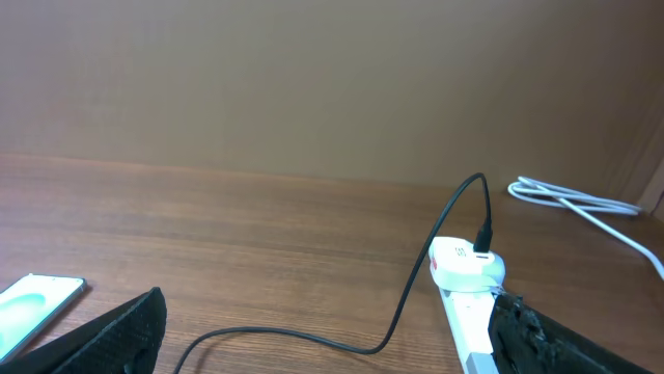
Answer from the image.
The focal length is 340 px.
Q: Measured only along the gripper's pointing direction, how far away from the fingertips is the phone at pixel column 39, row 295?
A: 17.9 cm.
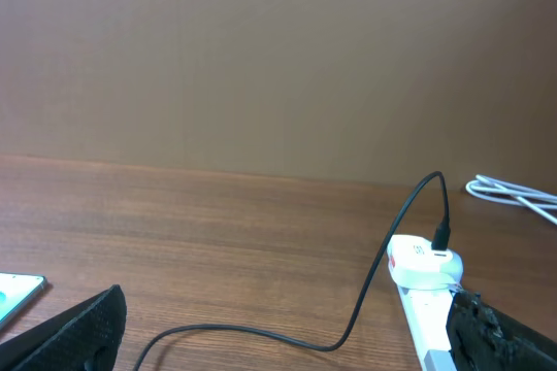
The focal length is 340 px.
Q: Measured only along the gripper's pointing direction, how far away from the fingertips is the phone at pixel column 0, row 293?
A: 17.9 cm.
